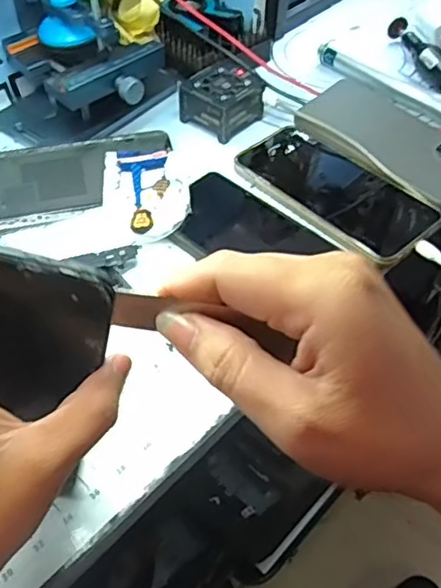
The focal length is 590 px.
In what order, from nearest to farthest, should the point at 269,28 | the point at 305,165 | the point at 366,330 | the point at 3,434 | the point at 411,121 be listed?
the point at 366,330
the point at 3,434
the point at 411,121
the point at 269,28
the point at 305,165

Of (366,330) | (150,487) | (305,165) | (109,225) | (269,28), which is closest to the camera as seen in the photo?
(366,330)

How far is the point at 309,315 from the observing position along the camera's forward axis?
0.199 metres

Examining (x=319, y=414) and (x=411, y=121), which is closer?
(x=319, y=414)

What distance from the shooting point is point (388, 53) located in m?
0.645

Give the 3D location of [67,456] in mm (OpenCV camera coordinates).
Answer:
(-62, 66, 233)

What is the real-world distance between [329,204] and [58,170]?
37.3 centimetres

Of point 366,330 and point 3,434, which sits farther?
point 3,434

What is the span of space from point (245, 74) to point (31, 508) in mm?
427

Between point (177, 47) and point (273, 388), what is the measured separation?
1.536 feet

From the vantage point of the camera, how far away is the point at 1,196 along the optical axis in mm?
472

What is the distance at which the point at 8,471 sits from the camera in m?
0.222

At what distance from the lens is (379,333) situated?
0.195m

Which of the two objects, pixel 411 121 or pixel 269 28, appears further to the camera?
pixel 269 28

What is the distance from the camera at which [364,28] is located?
26.10 inches

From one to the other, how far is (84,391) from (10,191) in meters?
0.286

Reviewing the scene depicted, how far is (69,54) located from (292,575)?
0.835 meters

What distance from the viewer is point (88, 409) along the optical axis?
0.241 m

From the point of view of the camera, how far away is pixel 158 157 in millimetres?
498

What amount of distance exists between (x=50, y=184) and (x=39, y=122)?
8.7cm

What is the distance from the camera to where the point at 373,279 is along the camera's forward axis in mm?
205

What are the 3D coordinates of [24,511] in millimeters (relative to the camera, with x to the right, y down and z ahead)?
(-78, 87, 227)

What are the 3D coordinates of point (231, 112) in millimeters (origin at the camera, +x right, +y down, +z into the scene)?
(9, -157, 511)
